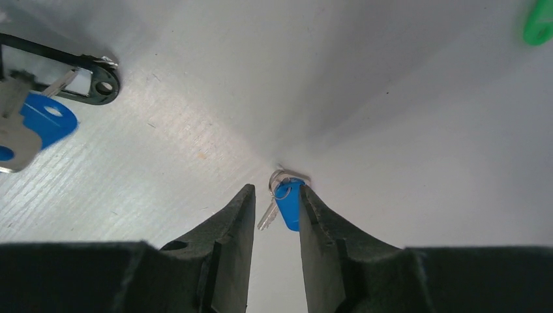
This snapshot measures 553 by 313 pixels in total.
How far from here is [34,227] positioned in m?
0.177

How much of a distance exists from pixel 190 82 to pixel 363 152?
0.108m

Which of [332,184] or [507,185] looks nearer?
[332,184]

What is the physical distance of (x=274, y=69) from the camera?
0.452 feet

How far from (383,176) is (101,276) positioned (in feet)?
0.588

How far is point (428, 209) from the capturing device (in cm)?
21.1

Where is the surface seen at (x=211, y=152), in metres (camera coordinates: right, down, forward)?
(-0.039, -0.003, 0.161)

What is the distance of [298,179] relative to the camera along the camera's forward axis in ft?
0.588

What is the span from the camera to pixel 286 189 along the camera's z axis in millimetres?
179

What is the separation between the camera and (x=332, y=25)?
129 millimetres

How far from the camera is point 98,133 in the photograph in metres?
0.146

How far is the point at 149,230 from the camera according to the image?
19.0cm

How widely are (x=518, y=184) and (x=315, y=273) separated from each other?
0.688 ft

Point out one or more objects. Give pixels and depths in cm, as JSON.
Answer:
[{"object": "black-rimmed tag", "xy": [98, 84], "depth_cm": 13.1}]

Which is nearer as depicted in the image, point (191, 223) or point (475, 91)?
point (475, 91)

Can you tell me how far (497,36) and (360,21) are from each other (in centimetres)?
7.4

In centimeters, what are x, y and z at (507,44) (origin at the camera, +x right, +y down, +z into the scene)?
(11.8, -5.8, 14.4)
